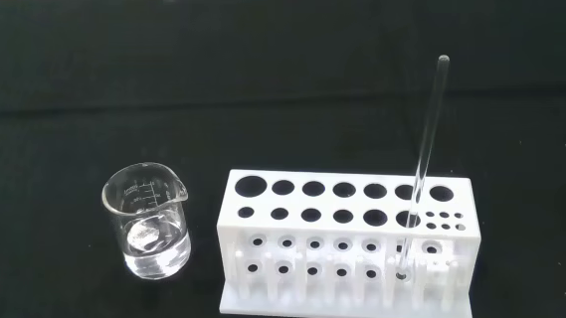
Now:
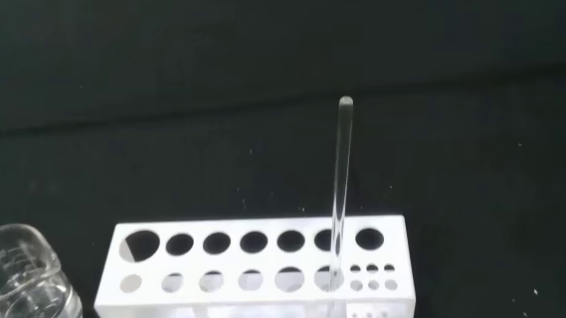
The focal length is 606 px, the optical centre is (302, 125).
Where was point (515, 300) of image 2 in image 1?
[561, 264]
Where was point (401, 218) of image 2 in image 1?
[468, 180]
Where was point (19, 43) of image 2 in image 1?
[128, 40]
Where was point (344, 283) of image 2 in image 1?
[421, 223]
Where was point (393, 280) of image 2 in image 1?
[462, 224]
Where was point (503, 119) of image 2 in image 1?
[552, 124]
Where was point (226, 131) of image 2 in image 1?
[307, 119]
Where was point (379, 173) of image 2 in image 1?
[441, 159]
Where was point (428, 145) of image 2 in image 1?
[484, 140]
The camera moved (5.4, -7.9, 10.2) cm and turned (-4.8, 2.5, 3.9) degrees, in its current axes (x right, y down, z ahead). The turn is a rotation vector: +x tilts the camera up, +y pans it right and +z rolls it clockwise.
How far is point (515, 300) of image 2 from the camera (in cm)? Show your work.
Same point in image 1: (561, 264)
Lens distortion: small
With the camera's turn undone = (561, 264) rotated by (4.8, -2.5, -3.9) degrees = (534, 193)
Disparity in y = 193 - 300 = -107 px
Pixels from centre = 193 - 125 = 68 px
Depth = (focal length * move down - pixels from centre * move ahead) / disparity = (606 * (-7.9) - 68 * 10.2) / (-107) = (-4787.4 - 693.6) / (-107) = -5481 / (-107) = 51.2 cm
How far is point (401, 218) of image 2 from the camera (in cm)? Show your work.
Same point in image 1: (468, 180)
Lens distortion: small
With the camera's turn undone = (468, 180) rotated by (4.8, -2.5, -3.9) degrees = (441, 118)
Disparity in y = 118 - 218 = -100 px
Pixels from centre = 118 - 125 = -7 px
Depth = (focal length * move down - pixels from centre * move ahead) / disparity = (606 * (-7.9) - (-7) * 10.2) / (-100) = (-4787.4 - (-71.4)) / (-100) = -4716 / (-100) = 47.2 cm
